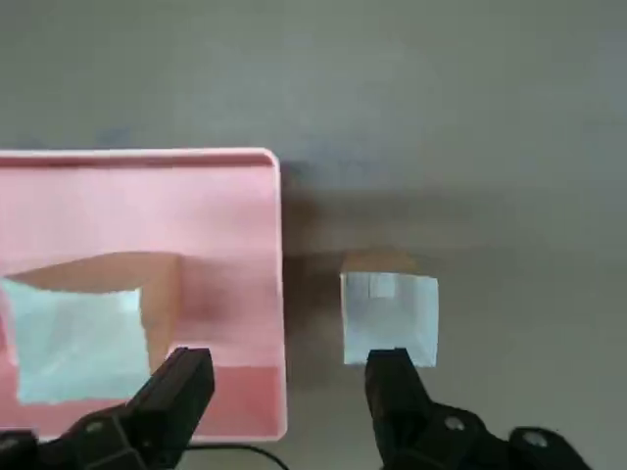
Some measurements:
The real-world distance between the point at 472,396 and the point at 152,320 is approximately 34.3 centimeters.
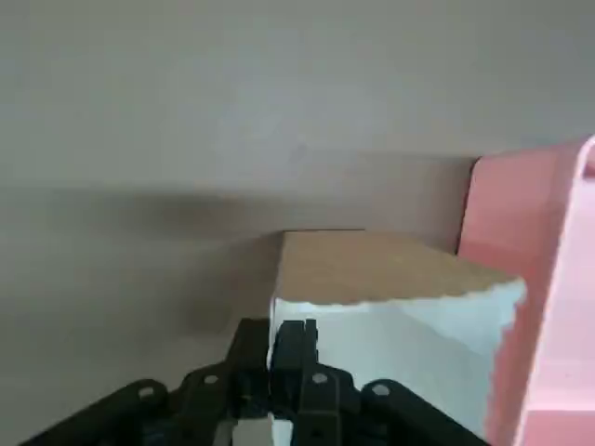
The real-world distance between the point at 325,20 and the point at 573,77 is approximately 20.3 centimeters.
